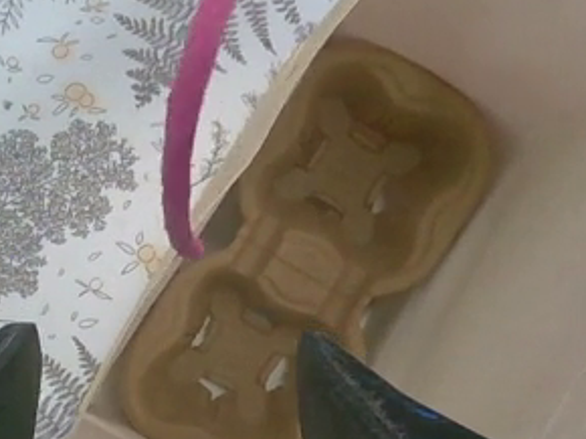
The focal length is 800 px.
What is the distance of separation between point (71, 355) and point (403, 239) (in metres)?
0.179

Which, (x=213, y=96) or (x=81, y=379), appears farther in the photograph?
(x=213, y=96)

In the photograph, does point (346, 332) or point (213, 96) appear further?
point (213, 96)

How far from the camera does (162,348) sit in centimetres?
37.5

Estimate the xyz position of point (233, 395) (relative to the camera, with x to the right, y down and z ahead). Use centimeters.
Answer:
(-3.0, 8.7, 38.9)

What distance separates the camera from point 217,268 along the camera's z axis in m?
0.374

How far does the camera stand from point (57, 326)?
405mm

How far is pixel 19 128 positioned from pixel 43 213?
4.8cm

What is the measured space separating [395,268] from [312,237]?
42 mm

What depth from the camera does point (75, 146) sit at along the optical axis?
41.9 centimetres

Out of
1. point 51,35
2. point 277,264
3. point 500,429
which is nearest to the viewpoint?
point 500,429

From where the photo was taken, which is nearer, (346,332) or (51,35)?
(346,332)

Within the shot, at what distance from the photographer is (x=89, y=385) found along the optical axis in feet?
1.325

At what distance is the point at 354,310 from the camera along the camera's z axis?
39.1cm

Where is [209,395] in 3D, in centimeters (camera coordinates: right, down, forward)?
(-4.2, 8.7, 38.7)

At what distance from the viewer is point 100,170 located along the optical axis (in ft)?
1.379

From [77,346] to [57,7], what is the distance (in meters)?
0.186

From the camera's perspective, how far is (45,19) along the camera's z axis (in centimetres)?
42.4

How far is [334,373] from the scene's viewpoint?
117 mm

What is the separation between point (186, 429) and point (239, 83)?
19.0 centimetres

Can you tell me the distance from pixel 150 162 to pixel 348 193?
0.112 m

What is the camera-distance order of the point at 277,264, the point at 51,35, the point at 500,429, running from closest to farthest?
the point at 500,429 < the point at 277,264 < the point at 51,35

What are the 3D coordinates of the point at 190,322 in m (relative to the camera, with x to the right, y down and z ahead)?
(-0.050, 0.050, 0.379)
